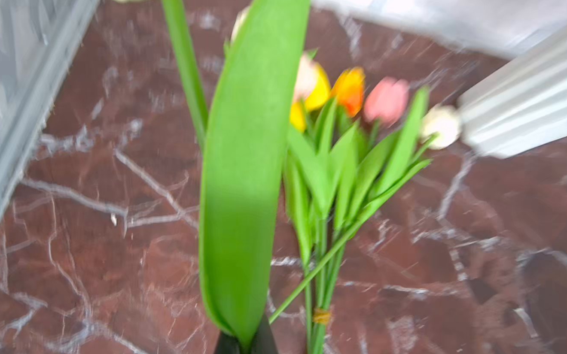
| camera range to the point at column 180, row 300 | 25 cm |
| the point at column 345, row 158 camera depth | 29 cm |
| deeper object, the point at column 492, row 18 vs the point at column 363, row 198 | The point at column 492, row 18 |
| the point at column 12, row 343 depth estimate | 22 cm |
